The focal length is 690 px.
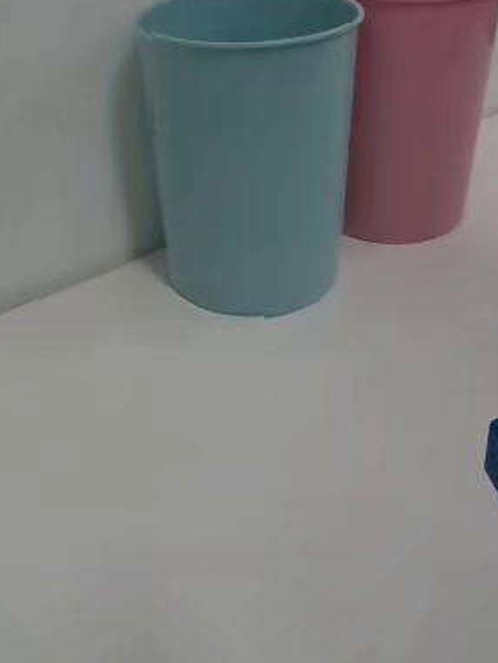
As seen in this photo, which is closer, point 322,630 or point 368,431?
point 322,630

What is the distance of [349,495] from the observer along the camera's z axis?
1.409ft

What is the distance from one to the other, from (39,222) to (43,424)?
0.18 m

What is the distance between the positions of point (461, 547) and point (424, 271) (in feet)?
0.90

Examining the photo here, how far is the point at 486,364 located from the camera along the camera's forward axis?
0.51 meters

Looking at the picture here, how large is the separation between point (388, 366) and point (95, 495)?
225 mm

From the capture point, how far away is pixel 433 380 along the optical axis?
0.50 meters

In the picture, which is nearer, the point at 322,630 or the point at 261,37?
the point at 322,630

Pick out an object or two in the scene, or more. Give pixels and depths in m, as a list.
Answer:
- light blue bin (250,148): 0.471 m
- pink bin (409,99): 0.552 m

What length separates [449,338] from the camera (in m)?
0.54

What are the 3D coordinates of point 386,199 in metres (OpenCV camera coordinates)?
(0.124, -0.119, 0.616)

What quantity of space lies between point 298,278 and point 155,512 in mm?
219

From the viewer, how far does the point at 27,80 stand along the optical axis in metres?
0.49

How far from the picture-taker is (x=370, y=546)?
40.2 cm

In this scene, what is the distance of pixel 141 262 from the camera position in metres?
0.63

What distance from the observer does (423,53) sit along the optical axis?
0.53 meters

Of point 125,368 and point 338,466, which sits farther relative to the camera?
point 125,368

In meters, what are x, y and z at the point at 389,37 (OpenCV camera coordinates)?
(0.111, -0.230, 0.521)
